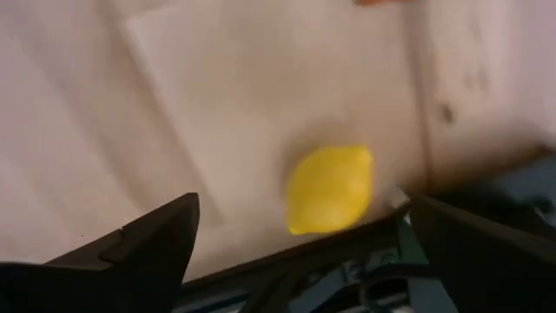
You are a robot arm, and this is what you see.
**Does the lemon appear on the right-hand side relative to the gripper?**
yes

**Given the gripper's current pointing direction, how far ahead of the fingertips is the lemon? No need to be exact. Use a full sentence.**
Moving straight along its axis, the tool tip reaches the level of the lemon after 5 cm.

